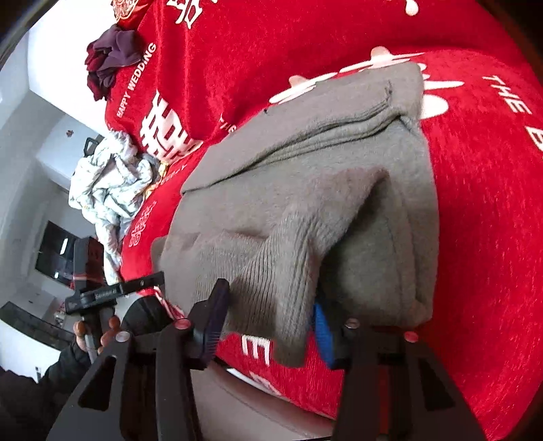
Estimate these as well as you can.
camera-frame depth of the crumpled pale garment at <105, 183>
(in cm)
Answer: About 70 centimetres.
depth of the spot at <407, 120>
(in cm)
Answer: About 12 centimetres.
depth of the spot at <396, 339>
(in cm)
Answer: About 6 centimetres.
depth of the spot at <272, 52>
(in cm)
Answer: About 31 centimetres.
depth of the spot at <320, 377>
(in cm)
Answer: About 12 centimetres.
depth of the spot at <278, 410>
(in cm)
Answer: About 18 centimetres.
